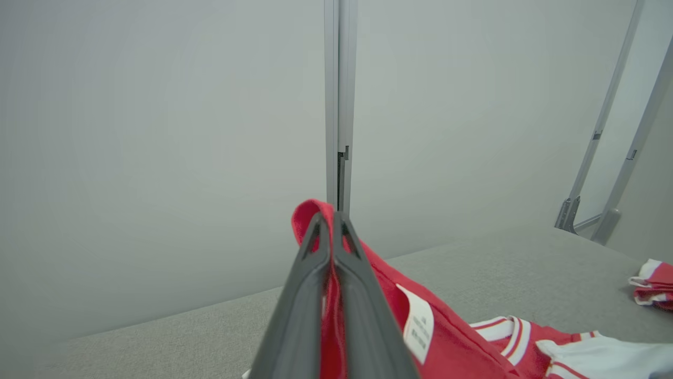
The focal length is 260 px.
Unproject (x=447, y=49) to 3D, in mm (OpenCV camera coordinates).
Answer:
(267, -320, 606)

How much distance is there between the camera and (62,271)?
17.47 inches

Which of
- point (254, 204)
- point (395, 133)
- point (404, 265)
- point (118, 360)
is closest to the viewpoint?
point (118, 360)

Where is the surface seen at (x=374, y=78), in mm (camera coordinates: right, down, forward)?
(86, -232, 569)

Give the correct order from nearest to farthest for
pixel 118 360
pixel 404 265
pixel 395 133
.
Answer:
pixel 118 360, pixel 404 265, pixel 395 133

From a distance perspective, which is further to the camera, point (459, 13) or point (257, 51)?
point (459, 13)

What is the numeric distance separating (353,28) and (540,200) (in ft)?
2.972

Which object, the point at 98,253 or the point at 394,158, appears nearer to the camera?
the point at 98,253

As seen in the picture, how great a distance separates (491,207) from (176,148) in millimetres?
899

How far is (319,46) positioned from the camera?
501 mm

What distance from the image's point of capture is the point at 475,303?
346 millimetres

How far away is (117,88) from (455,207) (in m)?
0.837

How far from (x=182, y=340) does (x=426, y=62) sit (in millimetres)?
675

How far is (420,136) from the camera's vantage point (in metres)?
0.660

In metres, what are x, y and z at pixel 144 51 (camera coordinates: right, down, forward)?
(-0.300, -0.210, 0.399)

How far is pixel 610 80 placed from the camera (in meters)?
0.849

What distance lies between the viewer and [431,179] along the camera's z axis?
2.359ft

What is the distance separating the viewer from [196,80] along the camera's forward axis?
0.440 m

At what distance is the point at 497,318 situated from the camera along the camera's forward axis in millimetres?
321

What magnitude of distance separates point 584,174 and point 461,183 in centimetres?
60.9

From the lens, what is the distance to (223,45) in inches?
17.27

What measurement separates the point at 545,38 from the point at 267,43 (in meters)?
0.763

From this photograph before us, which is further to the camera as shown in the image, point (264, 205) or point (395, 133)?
point (395, 133)
